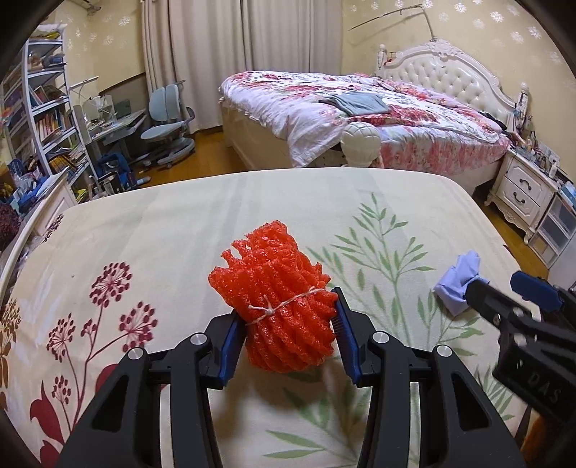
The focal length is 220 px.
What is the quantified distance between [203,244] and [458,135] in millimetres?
998

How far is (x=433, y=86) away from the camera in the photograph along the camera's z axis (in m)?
1.474

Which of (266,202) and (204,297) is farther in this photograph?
(266,202)

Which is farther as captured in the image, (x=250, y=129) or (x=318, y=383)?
(x=250, y=129)

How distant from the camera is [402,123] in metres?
0.526

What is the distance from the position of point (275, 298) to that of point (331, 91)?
3.340 ft

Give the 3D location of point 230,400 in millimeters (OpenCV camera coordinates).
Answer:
(-33, 90, 98)

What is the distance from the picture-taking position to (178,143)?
1917mm

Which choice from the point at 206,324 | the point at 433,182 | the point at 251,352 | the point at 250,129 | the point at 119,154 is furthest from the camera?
the point at 119,154

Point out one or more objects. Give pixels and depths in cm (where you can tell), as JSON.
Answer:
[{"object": "floral bedsheet", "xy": [179, 223], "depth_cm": 20.9}, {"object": "floral quilt", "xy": [360, 115], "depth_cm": 48.8}, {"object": "blue cloth", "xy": [459, 283], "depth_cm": 12.8}, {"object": "white bedpost knob", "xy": [360, 143], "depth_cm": 41.4}, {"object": "nightstand", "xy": [518, 190]}]

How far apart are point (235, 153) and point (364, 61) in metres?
2.305

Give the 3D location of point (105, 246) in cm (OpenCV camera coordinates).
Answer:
(-21.3, 0.5, 19.1)

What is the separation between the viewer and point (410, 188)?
0.799ft

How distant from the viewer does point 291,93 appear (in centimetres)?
76.0

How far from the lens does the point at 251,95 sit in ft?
2.905

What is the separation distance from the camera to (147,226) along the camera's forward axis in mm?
210

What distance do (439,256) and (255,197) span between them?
193 millimetres

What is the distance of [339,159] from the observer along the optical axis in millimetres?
487
